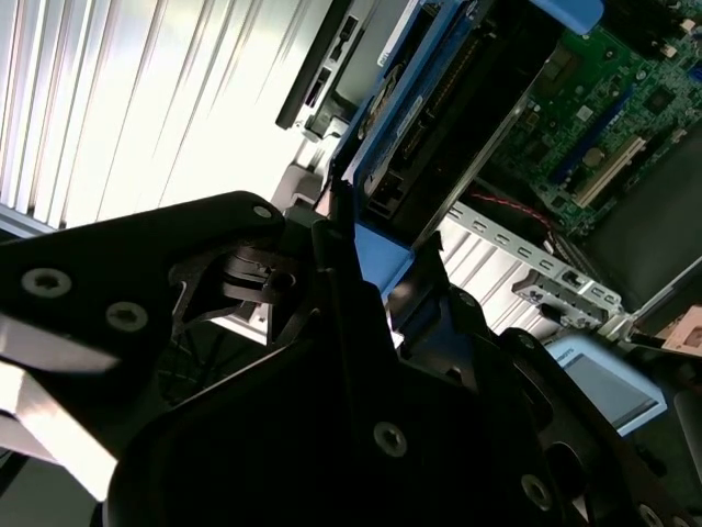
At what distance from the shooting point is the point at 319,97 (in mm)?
287

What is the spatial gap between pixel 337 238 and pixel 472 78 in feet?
0.19

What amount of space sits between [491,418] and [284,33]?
0.43 meters

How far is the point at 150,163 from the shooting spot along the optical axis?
492mm

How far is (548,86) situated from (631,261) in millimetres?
189

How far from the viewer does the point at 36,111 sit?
1.533 ft

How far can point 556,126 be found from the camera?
435 millimetres

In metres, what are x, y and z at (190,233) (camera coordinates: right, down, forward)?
(-0.033, -0.006, 0.089)

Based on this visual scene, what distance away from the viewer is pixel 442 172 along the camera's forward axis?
5.09 inches

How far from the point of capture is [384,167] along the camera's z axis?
0.13 m

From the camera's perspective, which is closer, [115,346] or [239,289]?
[115,346]

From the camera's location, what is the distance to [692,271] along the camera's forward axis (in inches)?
13.47

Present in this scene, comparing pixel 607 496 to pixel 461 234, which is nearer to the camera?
pixel 607 496

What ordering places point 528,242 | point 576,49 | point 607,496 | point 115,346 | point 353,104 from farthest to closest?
1. point 576,49
2. point 528,242
3. point 353,104
4. point 607,496
5. point 115,346

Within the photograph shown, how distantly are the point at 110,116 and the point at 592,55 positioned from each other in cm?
49.2

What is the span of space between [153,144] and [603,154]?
1.581 feet

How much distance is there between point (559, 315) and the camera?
16.37 inches

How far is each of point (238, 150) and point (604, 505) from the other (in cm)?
46.4

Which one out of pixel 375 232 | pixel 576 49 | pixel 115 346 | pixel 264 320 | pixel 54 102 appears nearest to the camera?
pixel 115 346

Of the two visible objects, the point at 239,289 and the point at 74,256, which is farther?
the point at 239,289

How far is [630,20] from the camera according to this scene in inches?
15.06

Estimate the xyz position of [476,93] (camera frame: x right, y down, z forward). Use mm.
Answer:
(35, -46, 120)

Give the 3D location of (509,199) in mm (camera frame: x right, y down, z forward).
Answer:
(119, -46, 320)
